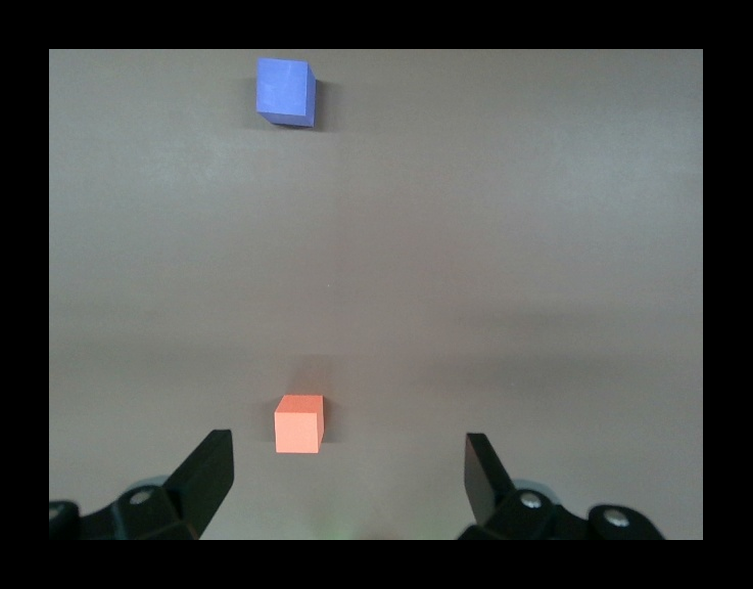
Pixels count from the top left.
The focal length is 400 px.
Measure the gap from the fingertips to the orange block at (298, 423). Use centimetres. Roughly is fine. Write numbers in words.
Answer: forty-two centimetres
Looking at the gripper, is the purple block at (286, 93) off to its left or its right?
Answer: left
